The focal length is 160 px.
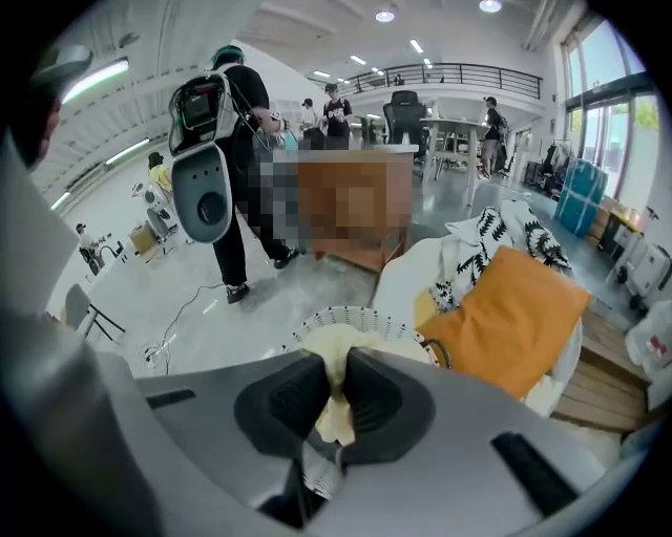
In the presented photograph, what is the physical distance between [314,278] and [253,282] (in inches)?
21.69

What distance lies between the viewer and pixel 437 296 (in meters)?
0.68

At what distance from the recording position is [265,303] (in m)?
1.08

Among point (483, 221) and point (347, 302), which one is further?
point (347, 302)

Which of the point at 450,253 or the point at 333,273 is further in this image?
the point at 333,273

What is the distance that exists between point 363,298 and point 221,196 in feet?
3.25

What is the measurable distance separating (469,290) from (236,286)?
1.49 metres

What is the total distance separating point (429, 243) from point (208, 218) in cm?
122.6

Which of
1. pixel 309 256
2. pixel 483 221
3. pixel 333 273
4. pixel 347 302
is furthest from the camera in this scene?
pixel 309 256

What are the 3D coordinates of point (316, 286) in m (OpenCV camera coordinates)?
(-0.174, 0.131, 1.127)

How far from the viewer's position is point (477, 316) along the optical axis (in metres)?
0.40

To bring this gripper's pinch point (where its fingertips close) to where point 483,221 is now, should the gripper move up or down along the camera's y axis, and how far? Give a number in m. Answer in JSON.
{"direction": "up", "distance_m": 0.269}

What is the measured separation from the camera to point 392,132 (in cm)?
159.6

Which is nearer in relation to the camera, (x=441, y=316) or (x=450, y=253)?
(x=441, y=316)

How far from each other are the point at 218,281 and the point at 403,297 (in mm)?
1606

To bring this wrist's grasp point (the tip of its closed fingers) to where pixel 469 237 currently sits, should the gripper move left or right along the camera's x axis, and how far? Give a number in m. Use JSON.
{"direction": "right", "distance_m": 0.578}

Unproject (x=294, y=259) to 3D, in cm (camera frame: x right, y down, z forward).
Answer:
(-42.1, -8.4, 140.6)

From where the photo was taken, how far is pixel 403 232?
1.07 meters

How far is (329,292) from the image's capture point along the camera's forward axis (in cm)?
107.3

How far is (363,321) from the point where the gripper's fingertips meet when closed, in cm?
37.7

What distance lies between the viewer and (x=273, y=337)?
0.88 meters

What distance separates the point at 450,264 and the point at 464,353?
449mm

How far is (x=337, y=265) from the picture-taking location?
126.3cm

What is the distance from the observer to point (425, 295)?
0.70 metres

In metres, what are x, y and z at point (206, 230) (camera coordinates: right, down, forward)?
(-0.710, -0.204, 0.678)

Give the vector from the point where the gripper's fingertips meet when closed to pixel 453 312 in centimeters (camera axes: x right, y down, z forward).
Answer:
(41.1, 10.3, 38.6)

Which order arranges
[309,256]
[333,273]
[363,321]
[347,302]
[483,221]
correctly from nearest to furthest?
[363,321] < [483,221] < [347,302] < [333,273] < [309,256]
